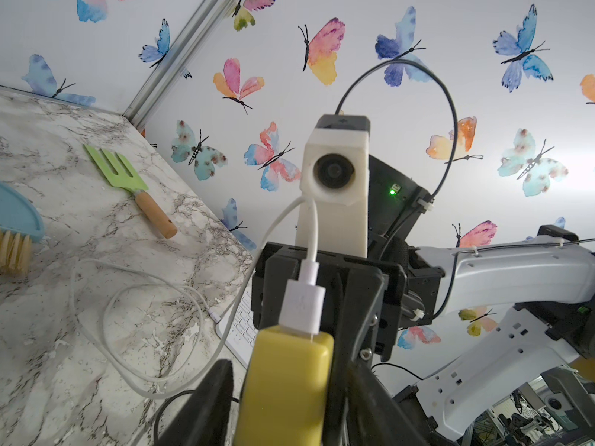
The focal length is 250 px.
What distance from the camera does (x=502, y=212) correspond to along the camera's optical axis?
614mm

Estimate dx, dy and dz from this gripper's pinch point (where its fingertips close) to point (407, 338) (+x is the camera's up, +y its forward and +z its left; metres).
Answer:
(-0.262, 0.636, -0.320)

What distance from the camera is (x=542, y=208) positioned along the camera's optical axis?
23.79 inches

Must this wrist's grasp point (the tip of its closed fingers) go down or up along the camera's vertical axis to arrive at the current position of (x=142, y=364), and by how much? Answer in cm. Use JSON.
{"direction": "down", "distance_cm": 8.7}

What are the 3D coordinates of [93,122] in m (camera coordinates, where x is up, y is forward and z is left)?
(0.179, 0.465, 0.391)

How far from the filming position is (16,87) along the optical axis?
0.368 meters

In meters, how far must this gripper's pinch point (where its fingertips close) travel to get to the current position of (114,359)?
0.236

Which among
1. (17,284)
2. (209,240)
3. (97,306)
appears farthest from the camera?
(209,240)

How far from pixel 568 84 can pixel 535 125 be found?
0.087 m

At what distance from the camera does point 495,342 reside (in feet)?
1.188

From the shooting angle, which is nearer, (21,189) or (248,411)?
(248,411)

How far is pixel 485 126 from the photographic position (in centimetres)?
57.9

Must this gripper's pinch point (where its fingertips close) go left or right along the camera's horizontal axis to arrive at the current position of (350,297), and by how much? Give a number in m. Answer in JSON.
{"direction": "right", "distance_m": 0.027}

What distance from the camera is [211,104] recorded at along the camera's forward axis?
0.635 meters

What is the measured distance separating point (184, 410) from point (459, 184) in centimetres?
69.5

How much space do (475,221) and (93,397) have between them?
2.458 ft

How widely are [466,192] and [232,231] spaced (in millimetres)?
594

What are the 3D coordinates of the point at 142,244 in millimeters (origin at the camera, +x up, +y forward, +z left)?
(-31, 360, 230)

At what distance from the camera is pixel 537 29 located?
1.747ft

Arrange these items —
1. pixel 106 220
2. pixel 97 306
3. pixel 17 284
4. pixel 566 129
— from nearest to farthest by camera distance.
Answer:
1. pixel 17 284
2. pixel 97 306
3. pixel 106 220
4. pixel 566 129

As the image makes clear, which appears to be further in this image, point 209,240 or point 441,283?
point 209,240

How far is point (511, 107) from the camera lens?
1.857 ft

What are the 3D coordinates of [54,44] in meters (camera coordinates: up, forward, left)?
(0.256, 0.373, 0.373)

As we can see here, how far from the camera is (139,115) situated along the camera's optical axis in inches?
23.85

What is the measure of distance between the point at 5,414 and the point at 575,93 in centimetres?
94.7

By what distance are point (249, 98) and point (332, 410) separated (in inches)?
26.05

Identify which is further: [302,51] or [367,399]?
[302,51]
